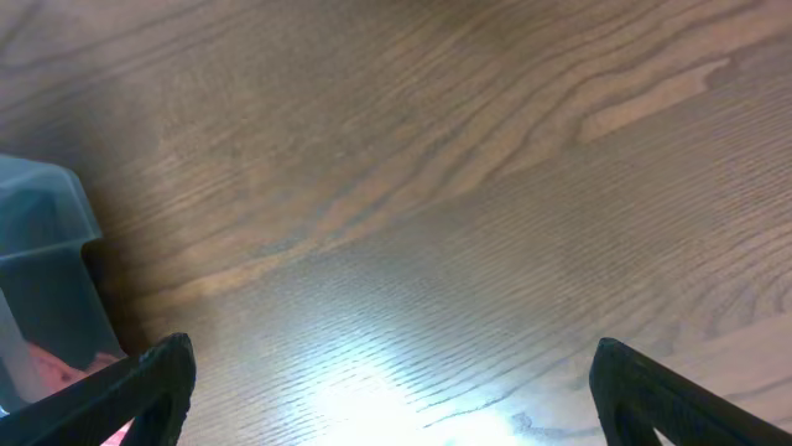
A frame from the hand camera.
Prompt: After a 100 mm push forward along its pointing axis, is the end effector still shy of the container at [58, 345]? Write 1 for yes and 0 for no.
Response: 1

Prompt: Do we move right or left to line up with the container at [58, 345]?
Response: Left

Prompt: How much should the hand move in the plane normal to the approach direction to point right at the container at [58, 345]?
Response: 222 mm left, 113 mm down

